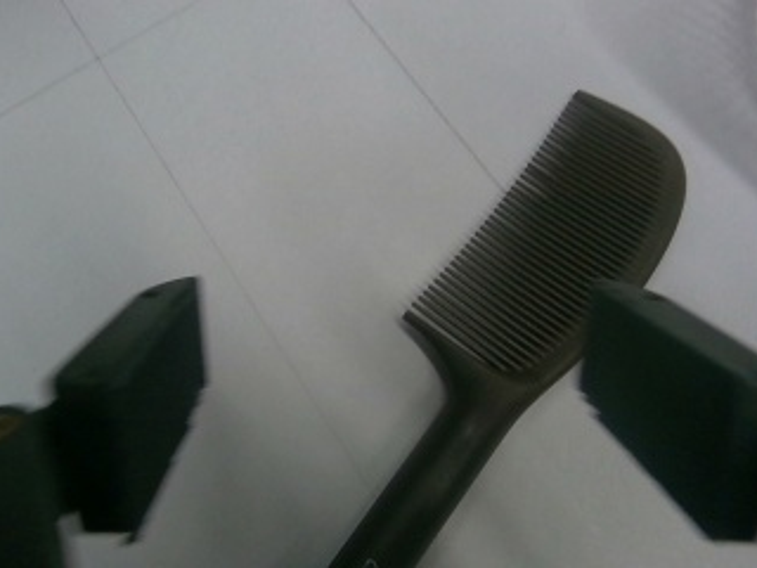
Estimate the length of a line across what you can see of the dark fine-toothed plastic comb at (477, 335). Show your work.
Actual size ≈ 4.6 cm
Opposite edges: (423, 293), (545, 388)
Size in the image = sqrt((545 - 423)^2 + (388 - 293)^2) = 155 px
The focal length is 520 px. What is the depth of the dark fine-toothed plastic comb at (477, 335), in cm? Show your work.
Depth = focal length * actual size / size in the image = 520 * 4.6 / 155 = 15.4 cm
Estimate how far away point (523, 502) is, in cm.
15.4
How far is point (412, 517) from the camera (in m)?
0.14
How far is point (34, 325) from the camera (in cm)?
17.4
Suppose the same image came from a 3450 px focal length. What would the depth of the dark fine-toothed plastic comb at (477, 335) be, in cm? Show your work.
Depth = focal length * actual size / size in the image = 3450 * 4.6 / 155 = 102.4 cm
